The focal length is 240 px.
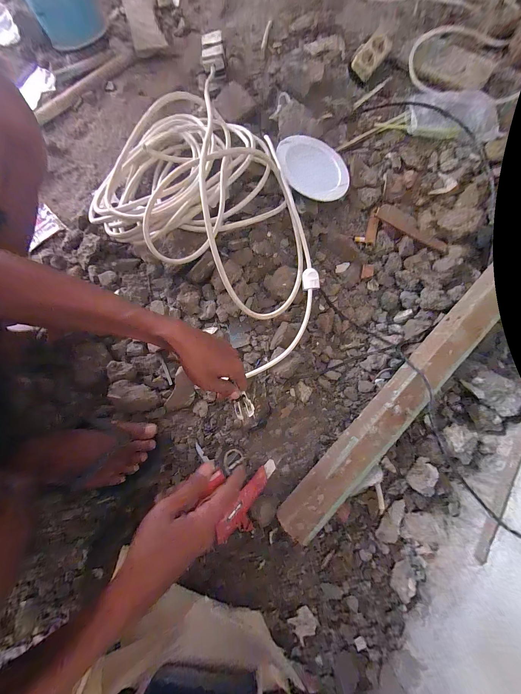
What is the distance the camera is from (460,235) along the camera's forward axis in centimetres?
53.5

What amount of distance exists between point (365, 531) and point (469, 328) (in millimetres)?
408

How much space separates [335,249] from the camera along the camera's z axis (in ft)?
1.839

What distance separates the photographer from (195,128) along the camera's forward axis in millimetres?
551

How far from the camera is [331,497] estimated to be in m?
0.418

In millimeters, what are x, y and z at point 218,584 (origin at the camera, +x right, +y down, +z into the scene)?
(-74, 416, 428)

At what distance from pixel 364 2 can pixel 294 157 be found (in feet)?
2.043

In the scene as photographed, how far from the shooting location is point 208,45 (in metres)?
0.626

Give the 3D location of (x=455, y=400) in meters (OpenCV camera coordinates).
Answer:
(0.400, 0.110, 0.502)

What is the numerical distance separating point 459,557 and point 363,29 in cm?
125.3

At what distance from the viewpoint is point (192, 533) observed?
0.264 meters

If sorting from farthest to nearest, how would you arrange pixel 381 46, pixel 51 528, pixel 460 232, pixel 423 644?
pixel 381 46 > pixel 460 232 > pixel 51 528 > pixel 423 644

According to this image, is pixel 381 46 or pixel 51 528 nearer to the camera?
pixel 51 528

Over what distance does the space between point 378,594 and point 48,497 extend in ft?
1.946

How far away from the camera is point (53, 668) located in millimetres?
195

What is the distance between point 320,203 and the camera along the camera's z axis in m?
0.555

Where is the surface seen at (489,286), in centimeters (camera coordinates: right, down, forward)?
(42.0, -11.1, 44.9)

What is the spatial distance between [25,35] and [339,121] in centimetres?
94.6

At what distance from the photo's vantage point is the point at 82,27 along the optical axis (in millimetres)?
690

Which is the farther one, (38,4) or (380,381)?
(38,4)

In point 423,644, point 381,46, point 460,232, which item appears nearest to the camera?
point 423,644

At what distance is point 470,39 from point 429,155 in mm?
402

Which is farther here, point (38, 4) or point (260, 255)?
point (38, 4)
